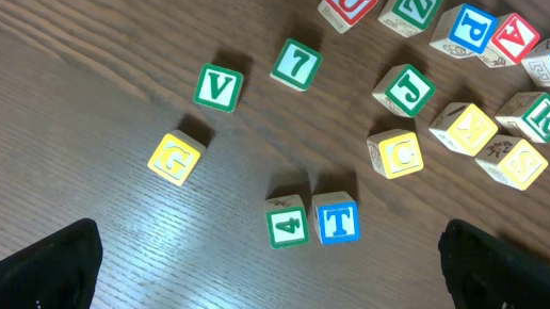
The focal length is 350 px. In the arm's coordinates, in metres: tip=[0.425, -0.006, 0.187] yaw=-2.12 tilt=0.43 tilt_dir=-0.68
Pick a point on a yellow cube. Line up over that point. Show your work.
Yellow cube: pixel (178, 152)
Spot straight below the gripper: (253, 150)
Offset right in the picture ≈ -0.056 m
Offset up in the picture ≈ 0.002 m
Picture right, in the arm's axes = (cos(yaw), sin(yaw)) = (cos(-2.12), sin(-2.12)) = (-0.522, -0.853)
Picture up, in the arm's axes = (-sin(yaw), cos(yaw)) = (0.853, -0.522)
Move = offset right × picture right + offset up × picture up = -0.056 × (-0.522, -0.853) + 0.002 × (0.853, -0.522) = (0.031, 0.047) m
Goal = tip + move = (0.425, -0.006) + (0.031, 0.047) = (0.456, 0.041) m
Distance to move = √(0.031² + 0.047²) = 0.056 m
Already lined up (within 0.02 m)? 0.056 ≥ 0.02, so no
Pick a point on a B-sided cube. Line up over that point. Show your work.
B-sided cube: pixel (511, 160)
Spot straight below the gripper: (253, 150)
Offset right in the picture ≈ 0.198 m
Offset up in the picture ≈ -0.004 m
Picture right, in the arm's axes = (cos(yaw), sin(yaw)) = (cos(-2.12), sin(-2.12)) = (-0.522, -0.853)
Picture up, in the arm's axes = (-sin(yaw), cos(yaw)) = (0.853, -0.522)
Move = offset right × picture right + offset up × picture up = 0.198 × (-0.522, -0.853) + (-0.004) × (0.853, -0.522) = (-0.107, -0.167) m
Goal = tip + move = (0.425, -0.006) + (-0.107, -0.167) = (0.318, -0.173) m
Distance to move = √((-0.107)² + (-0.167)²) = 0.198 m
Already lined up (within 0.02 m)? 0.198 ≥ 0.02, so no
